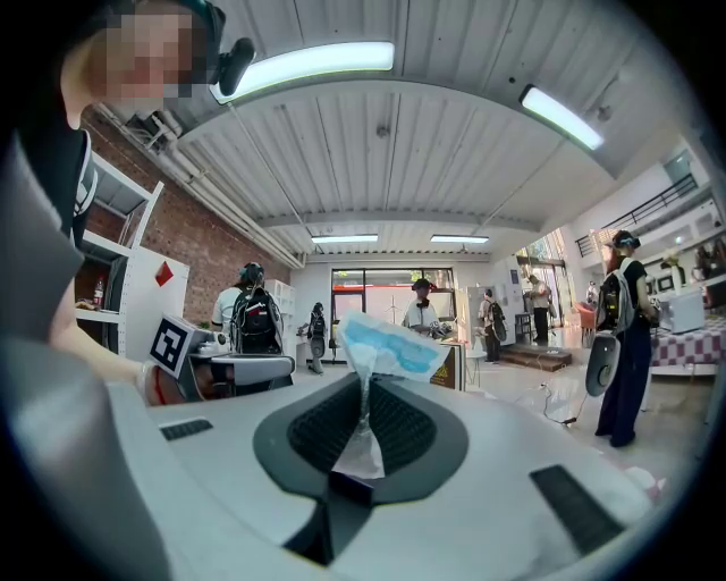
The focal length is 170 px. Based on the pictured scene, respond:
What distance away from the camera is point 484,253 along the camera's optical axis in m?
4.481

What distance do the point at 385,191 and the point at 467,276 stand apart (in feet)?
11.603

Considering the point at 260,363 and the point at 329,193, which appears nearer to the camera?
the point at 260,363

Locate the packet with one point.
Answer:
(391, 346)

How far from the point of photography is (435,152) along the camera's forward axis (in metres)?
1.656

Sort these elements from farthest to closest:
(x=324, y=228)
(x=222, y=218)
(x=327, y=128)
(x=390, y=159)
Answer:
(x=324, y=228) → (x=222, y=218) → (x=390, y=159) → (x=327, y=128)

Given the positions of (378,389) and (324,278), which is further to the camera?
(324,278)

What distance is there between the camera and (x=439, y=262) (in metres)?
4.604

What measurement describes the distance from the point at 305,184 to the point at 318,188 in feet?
0.648

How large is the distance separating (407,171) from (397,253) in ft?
9.104

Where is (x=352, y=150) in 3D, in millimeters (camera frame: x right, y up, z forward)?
(-111, 1566, 1684)

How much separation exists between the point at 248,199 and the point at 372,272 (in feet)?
10.938

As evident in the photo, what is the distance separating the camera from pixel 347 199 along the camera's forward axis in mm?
2559

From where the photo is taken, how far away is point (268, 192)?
7.466 feet

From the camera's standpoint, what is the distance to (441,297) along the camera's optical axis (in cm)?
460.6

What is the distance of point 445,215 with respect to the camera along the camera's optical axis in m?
2.814

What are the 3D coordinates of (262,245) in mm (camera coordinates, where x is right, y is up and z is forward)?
(-2072, 821, 3234)

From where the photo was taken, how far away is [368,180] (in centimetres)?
218.4
